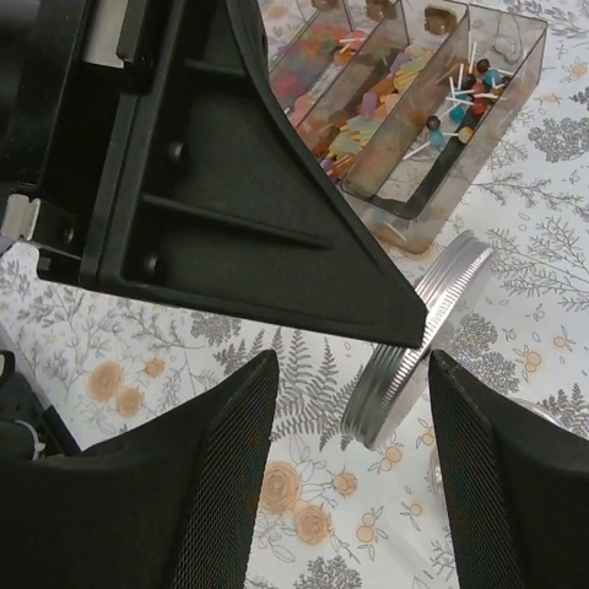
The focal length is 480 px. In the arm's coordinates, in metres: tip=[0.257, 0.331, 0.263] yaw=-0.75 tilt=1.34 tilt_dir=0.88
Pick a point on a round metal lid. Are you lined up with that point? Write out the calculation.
Round metal lid: at (389, 387)
Where the gripper would land if it went straight down: (351, 361)
Error right in the picture ~ 0.013 m
Error up in the picture ~ -0.011 m
Picture right, in the arm's axes = (cos(yaw), sin(yaw)) = (cos(-0.75), sin(-0.75)) = (0.732, -0.682)
Picture up, in the arm's axes = (-sin(yaw), cos(yaw)) = (0.682, 0.732)
Move = error right * picture right + error up * picture up = 0.013 * (0.732, -0.682) + (-0.011) * (0.682, 0.732) = (0.002, -0.017) m
New position = tip + move = (0.257, 0.331) + (0.002, -0.017) = (0.259, 0.314) m
Distance to move = sqrt(0.002**2 + (-0.017)**2) = 0.017 m
Lined up (within 0.02 m)? 0.017 < 0.02, so yes
